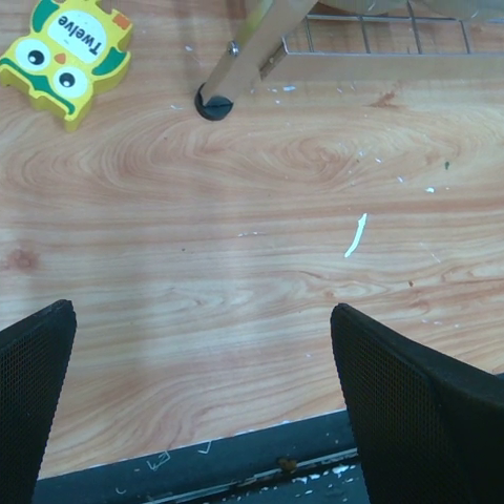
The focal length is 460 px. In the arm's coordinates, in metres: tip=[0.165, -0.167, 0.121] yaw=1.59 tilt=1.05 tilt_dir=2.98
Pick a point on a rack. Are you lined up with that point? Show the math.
Rack: pixel (310, 57)
Where the gripper would land, going straight down: (143, 316)
Gap right in the image: about 0.062 m
Gap up in the image: about 0.124 m
Image right, in the arm's axes = (cos(yaw), sin(yaw)) = (cos(1.59), sin(1.59)) = (-0.019, 1.000)
Image up, in the arm's axes = (-sin(yaw), cos(yaw)) = (-1.000, -0.019)
Move = gap right * image right + gap up * image up = 0.062 * (-0.019, 1.000) + 0.124 * (-1.000, -0.019) = (-0.125, 0.060) m
Goal = tip + move = (0.165, -0.167) + (-0.125, 0.060) = (0.040, -0.107) m
Length of the move = sqrt((-0.125)^2 + 0.060^2) = 0.139 m
Lined up (within 0.02 m)? 0.139 >= 0.02, so no
